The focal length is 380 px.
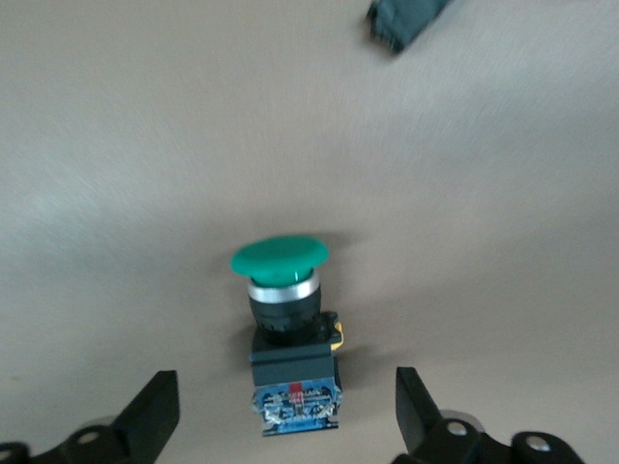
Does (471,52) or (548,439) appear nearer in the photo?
(548,439)

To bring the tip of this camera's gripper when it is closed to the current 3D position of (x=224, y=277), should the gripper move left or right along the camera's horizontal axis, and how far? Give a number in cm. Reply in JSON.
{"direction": "left", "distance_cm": 2.9}

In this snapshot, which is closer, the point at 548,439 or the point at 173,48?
the point at 548,439

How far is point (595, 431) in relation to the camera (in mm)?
188

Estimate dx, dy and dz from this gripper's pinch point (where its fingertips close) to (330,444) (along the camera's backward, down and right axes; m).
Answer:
(-0.023, 0.042, 0.019)

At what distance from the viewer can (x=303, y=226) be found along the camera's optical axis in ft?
0.546

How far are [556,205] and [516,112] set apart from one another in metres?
0.045

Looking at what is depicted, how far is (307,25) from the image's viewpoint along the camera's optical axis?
0.151 meters

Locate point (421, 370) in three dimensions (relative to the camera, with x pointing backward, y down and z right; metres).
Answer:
(-0.180, 0.065, 0.052)

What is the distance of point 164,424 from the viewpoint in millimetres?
138

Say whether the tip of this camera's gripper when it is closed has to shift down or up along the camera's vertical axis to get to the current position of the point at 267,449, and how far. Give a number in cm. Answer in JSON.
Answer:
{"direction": "down", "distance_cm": 4.5}

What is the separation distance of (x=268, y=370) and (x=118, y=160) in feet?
0.355

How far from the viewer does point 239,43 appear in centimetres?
15.1

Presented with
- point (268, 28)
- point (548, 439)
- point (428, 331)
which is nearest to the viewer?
point (548, 439)

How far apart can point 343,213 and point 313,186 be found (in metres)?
0.018

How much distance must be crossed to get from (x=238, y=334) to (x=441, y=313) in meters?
0.096

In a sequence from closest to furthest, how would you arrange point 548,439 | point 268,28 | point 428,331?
point 548,439 → point 268,28 → point 428,331

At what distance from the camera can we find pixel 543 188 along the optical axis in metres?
0.165

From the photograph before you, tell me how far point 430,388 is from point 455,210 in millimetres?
87

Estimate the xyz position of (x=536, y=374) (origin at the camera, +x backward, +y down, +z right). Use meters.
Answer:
(-0.181, 0.068, 0.109)

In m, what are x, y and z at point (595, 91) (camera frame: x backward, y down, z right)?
(-0.158, -0.062, 0.120)

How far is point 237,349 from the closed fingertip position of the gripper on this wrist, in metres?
0.029

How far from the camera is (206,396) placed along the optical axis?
0.592 feet

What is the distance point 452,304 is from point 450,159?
0.217 feet

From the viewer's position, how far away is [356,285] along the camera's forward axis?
172 millimetres

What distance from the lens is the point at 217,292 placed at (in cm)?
17.1

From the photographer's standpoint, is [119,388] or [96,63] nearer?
[96,63]
